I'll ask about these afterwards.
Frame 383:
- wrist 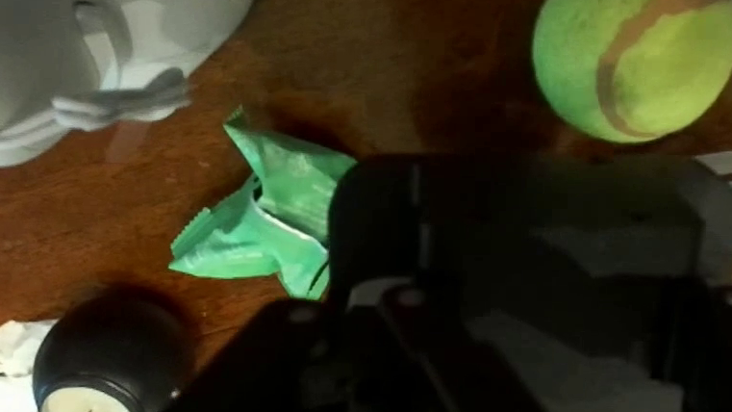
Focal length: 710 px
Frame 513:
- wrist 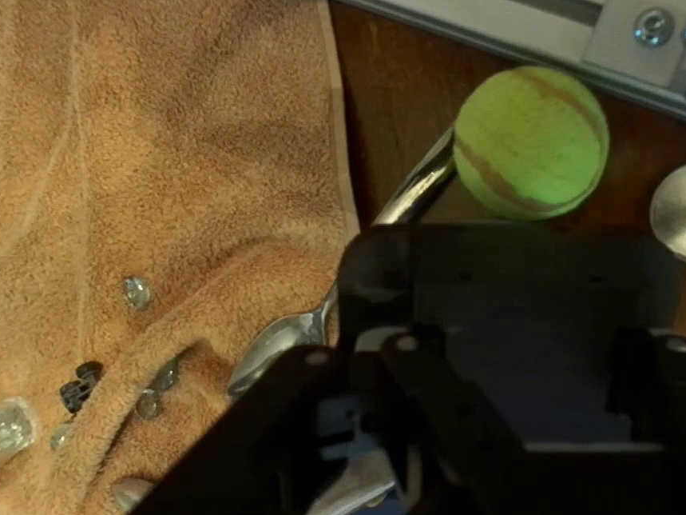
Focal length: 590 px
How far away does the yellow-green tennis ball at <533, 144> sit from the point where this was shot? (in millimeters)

Looks like 194 mm.

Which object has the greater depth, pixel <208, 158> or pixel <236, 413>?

Looks like pixel <208, 158>.

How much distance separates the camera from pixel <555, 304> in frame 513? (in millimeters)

I'd say 137 mm.

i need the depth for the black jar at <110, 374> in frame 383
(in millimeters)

The camera is 302 mm from the black jar at <110, 374> in frame 383.

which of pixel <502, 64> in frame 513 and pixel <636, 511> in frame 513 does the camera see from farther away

I think pixel <502, 64> in frame 513.

